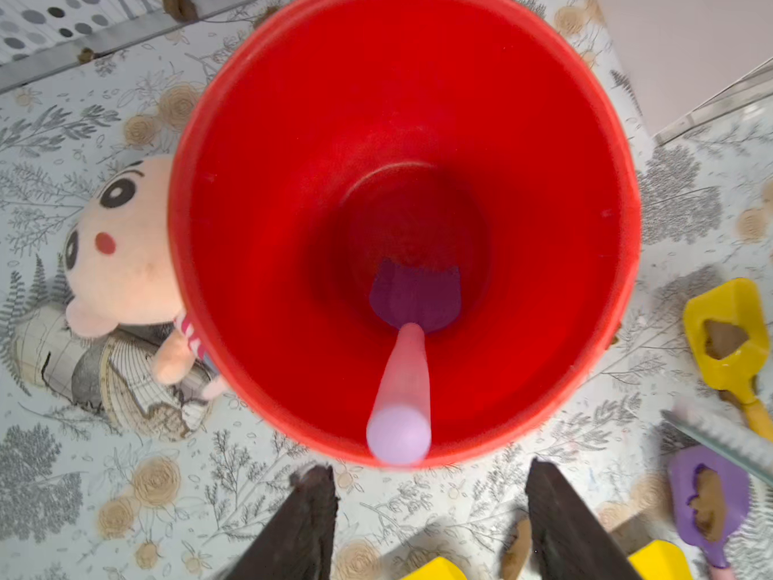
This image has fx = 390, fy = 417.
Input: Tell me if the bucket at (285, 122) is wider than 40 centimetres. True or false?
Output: False.
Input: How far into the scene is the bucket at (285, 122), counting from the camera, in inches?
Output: 8.2
